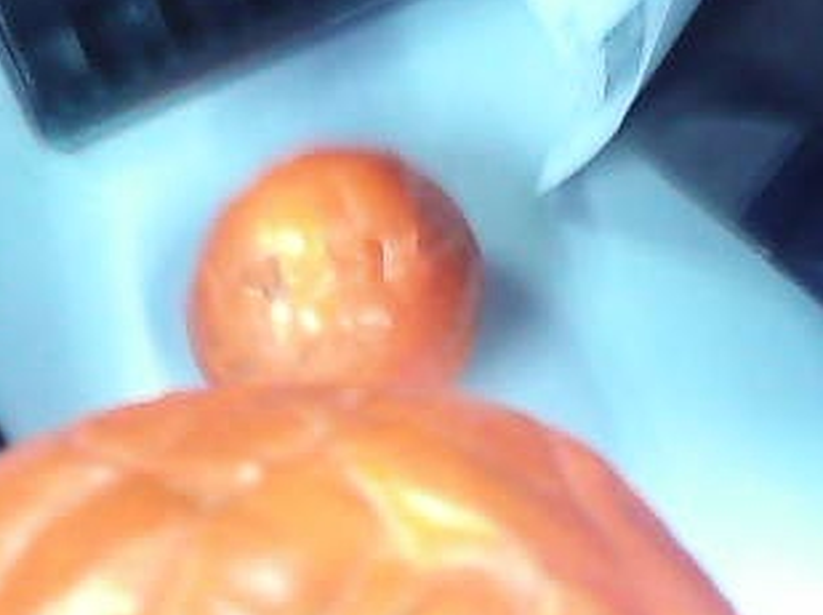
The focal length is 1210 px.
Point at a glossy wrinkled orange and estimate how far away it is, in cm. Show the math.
Pixel: (342, 264)
Edges: (201, 264), (481, 268)
Size in pixels = √((481 − 201)² + (268 − 264)²) = 280 px
Real size ≈ 6.9 cm
Depth = focal length × real size / size in pixels = 1210 × 6.9 / 280 = 29.8 cm
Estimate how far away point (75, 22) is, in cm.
34.9
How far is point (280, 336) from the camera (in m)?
0.28
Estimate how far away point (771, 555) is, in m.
0.33
